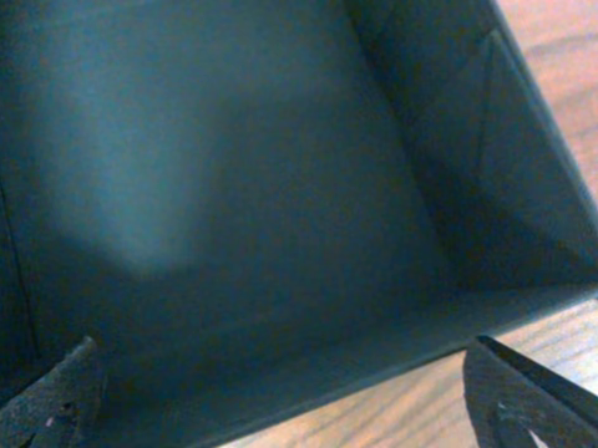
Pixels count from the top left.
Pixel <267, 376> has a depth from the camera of 14.2 cm.
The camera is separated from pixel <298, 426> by 16.3 cm.
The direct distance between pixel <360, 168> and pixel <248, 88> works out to 6.4 cm.
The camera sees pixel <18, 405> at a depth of 6.7 cm.
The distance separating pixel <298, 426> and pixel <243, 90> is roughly 14.8 cm.
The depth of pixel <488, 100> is 14.0 cm.
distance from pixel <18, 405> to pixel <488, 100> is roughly 15.3 cm
